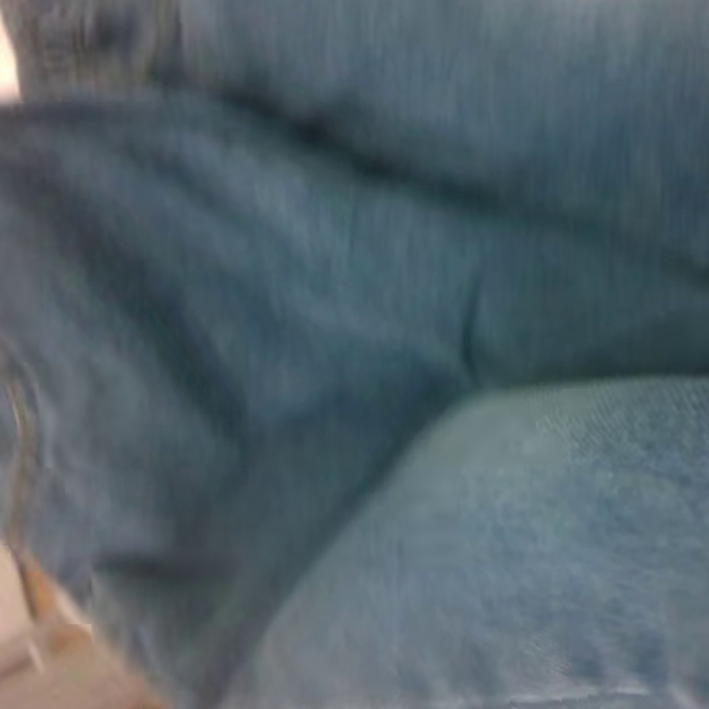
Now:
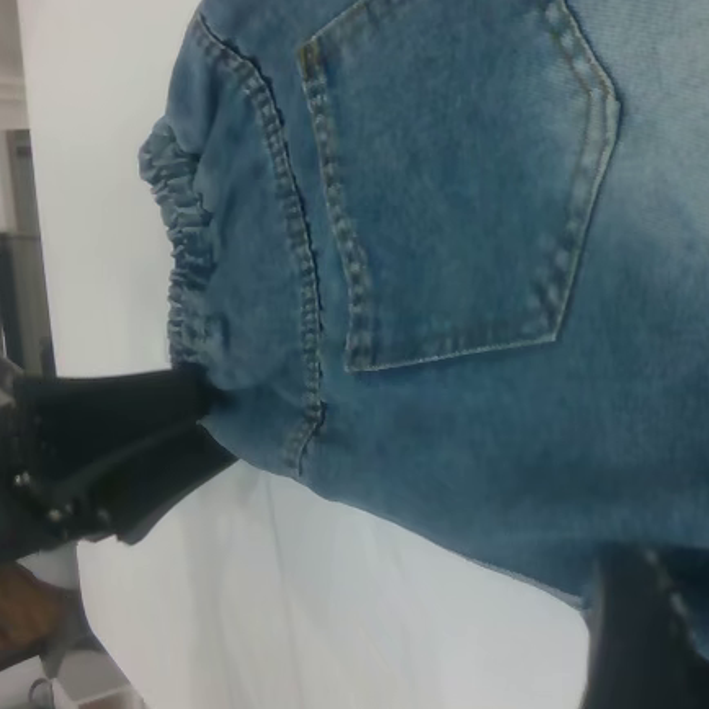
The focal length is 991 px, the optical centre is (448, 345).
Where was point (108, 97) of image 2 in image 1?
out of view
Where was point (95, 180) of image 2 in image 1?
out of view
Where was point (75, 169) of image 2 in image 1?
out of view
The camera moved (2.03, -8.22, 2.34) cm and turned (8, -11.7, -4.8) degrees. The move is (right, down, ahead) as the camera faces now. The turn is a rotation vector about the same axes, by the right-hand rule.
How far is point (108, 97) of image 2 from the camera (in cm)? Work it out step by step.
Same point in image 1: out of view, so can't triangulate
Depth by eye ~ 57.4 cm
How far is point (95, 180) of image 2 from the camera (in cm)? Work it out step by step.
Same point in image 1: out of view, so can't triangulate
Depth by eye ~ 61.9 cm
